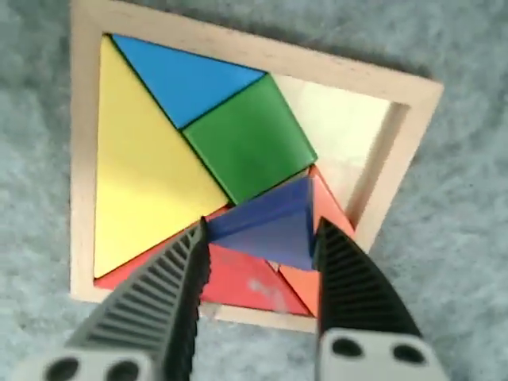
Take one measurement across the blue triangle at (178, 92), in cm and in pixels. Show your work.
Actual size ≈ 2.3 cm
Edge pixels: (171, 121), (188, 53)
Size in the image = √((188 - 171)² + (121 - 53)²) = 70 px
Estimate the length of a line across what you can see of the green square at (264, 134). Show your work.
Actual size ≈ 3.5 cm
Edge pixels: (210, 170), (294, 116)
Size in the image = √((294 - 210)² + (170 - 116)²) = 100 px
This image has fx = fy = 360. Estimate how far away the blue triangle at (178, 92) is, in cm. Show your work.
Distance from the camera = focal length × actual size / size in the image = 360 × 2.3 / 70 = 11.8 cm
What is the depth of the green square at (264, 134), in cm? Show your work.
Distance from the camera = focal length × actual size / size in the image = 360 × 3.5 / 100 = 12.6 cm
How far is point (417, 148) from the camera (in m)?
0.134
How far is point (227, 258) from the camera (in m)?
0.149
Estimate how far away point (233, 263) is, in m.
0.150
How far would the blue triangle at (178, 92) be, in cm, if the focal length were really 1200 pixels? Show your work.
Distance from the camera = focal length × actual size / size in the image = 1200 × 2.3 / 70 = 39.4 cm
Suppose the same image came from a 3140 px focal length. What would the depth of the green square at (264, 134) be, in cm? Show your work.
Distance from the camera = focal length × actual size / size in the image = 3140 × 3.5 / 100 = 109.9 cm
